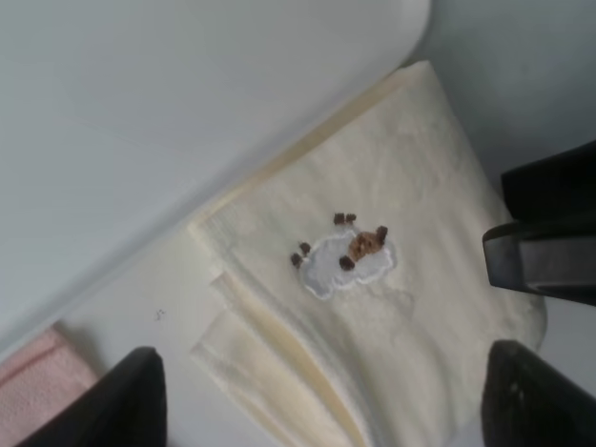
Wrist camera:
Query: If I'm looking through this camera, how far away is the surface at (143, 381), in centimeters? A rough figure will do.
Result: 10 cm
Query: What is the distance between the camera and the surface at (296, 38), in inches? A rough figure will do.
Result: 10 in
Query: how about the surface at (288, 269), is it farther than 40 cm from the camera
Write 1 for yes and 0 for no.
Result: 0
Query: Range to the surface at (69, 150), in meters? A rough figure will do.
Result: 0.22 m
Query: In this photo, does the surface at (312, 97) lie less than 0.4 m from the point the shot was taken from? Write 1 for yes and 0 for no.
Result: 1
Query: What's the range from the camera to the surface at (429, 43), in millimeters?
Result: 265 mm
